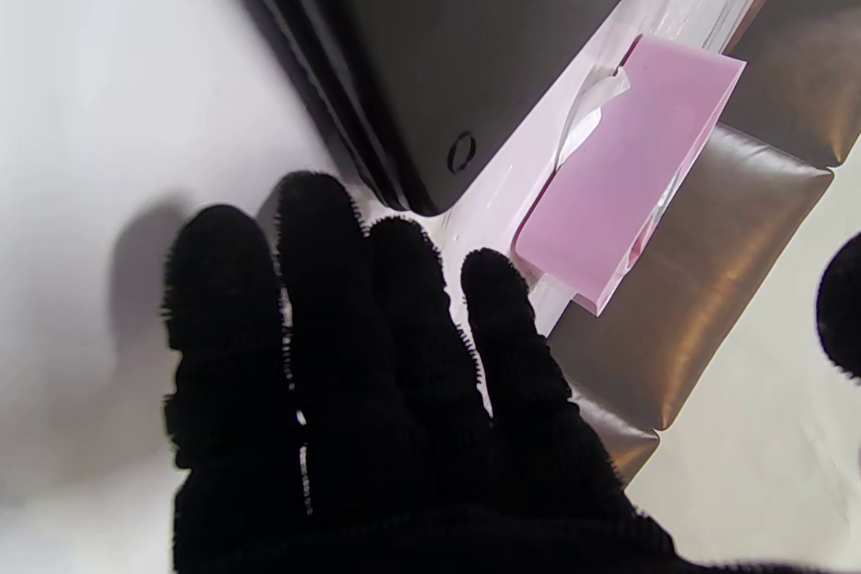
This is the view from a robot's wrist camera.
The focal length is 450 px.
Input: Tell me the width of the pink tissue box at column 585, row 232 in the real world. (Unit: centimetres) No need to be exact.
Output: About 6 centimeters.
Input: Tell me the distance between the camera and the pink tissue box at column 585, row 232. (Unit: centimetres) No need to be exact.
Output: About 26 centimeters.
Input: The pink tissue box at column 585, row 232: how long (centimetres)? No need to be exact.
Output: About 15 centimeters.
